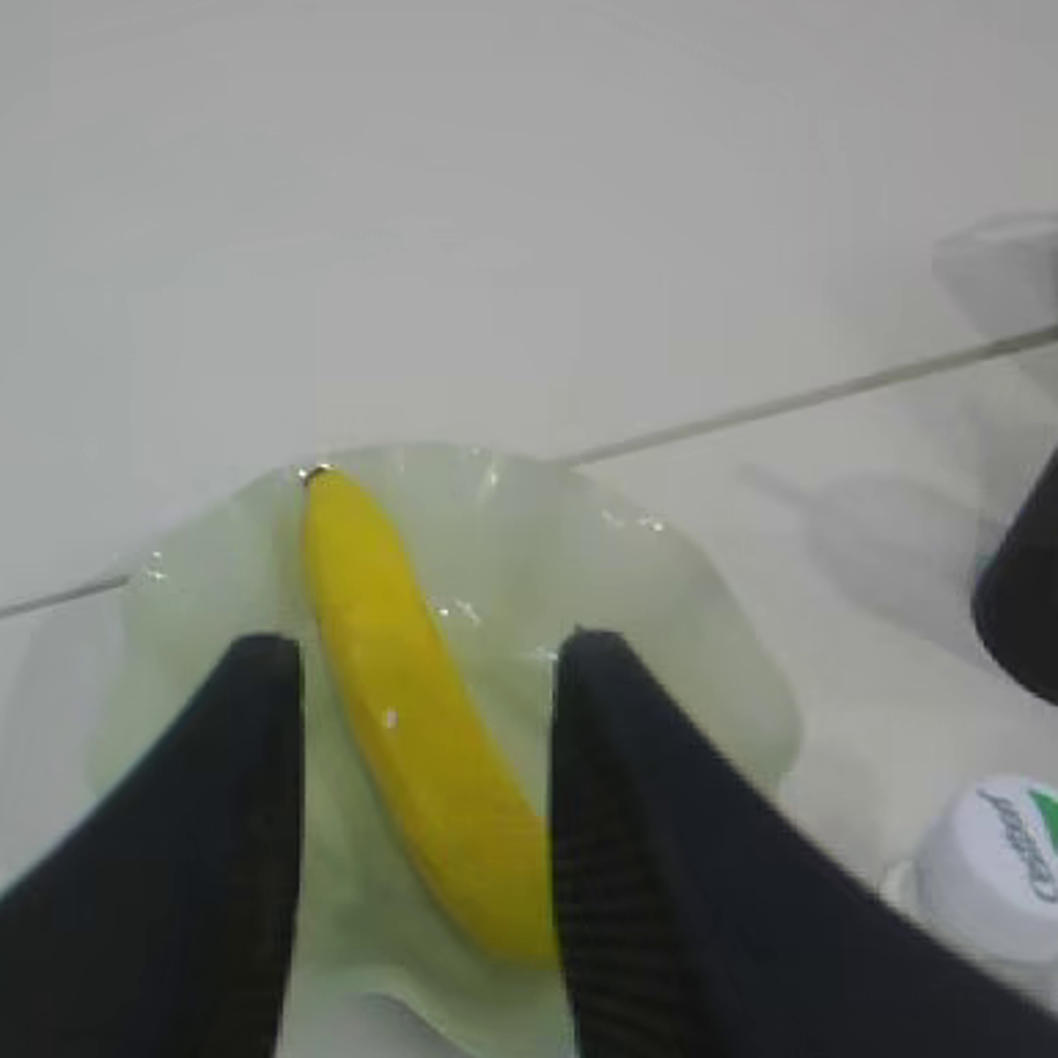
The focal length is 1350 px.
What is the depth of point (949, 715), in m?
0.500
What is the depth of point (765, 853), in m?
0.082
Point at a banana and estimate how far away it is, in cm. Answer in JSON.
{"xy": [468, 825], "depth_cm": 40.2}
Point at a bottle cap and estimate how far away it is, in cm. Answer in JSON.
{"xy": [1018, 875], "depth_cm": 25.2}
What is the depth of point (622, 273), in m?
0.693
